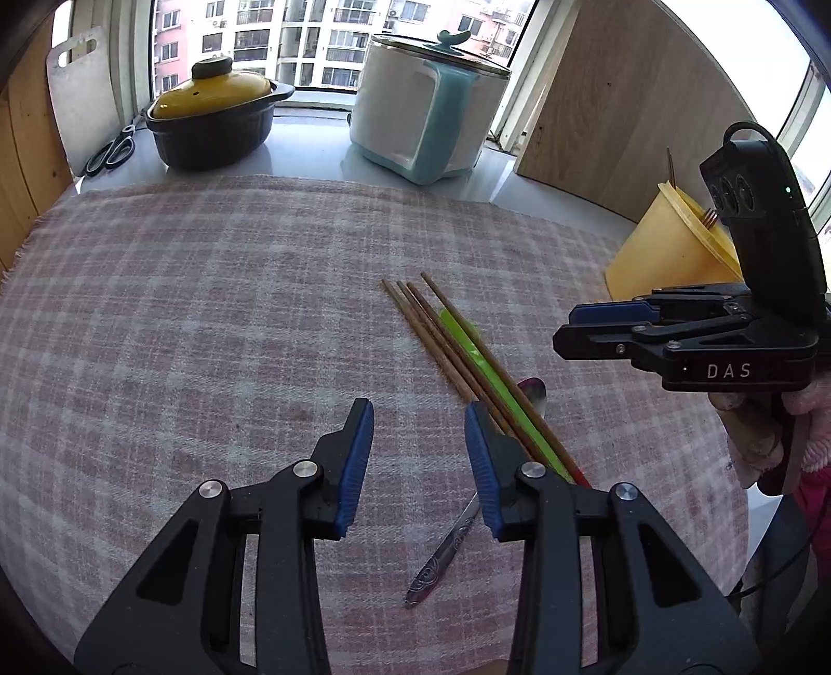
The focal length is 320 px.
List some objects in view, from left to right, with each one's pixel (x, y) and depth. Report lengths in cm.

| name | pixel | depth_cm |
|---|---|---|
| white electric cooking pot | [423, 111] | 25.7 |
| brown wooden chopstick | [428, 318] | 22.4 |
| metal spoon | [429, 576] | 13.4 |
| brown wooden chopstick | [452, 375] | 20.5 |
| green plastic utensil | [456, 330] | 22.0 |
| brown wooden chopstick | [535, 451] | 18.2 |
| brown wooden chopstick | [557, 447] | 18.5 |

